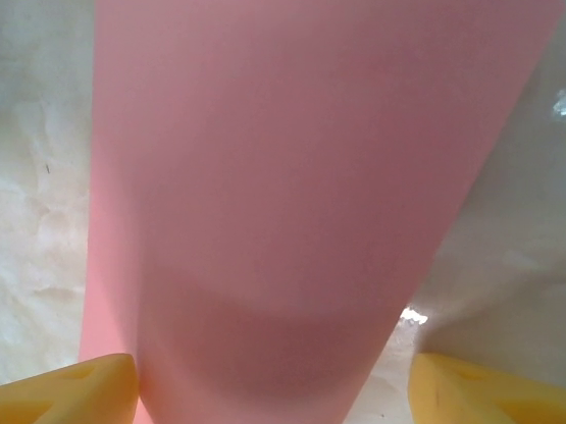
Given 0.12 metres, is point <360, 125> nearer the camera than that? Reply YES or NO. YES.
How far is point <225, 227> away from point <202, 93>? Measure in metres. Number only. 0.030
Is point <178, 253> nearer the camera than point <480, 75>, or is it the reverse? point <480, 75>
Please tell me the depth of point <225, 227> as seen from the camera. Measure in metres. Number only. 0.093
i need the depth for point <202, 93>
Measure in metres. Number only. 0.086
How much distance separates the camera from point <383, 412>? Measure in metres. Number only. 0.103
